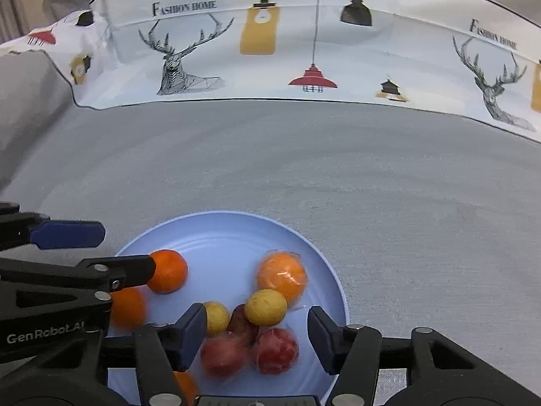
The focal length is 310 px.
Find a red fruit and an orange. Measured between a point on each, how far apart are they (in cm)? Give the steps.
Red fruit: pixel (277, 349), depth ~ 19.2 cm
Orange: pixel (171, 272), depth ~ 23.5 cm
Offset across the image ~ 9.2 cm
Depth offset = 23.5 - 19.2 = 4.3 cm
Distance = sqrt(offset across the image**2 + depth offset**2) = sqrt(9.2**2 + 4.3**2) = 10.2 cm
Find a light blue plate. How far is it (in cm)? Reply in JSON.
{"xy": [222, 246], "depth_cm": 27.1}
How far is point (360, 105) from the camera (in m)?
0.430
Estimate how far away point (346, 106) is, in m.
0.429
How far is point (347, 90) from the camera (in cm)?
46.3
